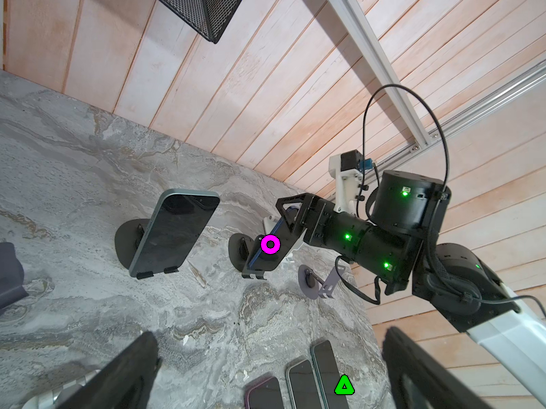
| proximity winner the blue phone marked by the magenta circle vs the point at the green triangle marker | the blue phone marked by the magenta circle |
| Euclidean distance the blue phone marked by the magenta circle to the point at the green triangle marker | 37.8 centimeters |
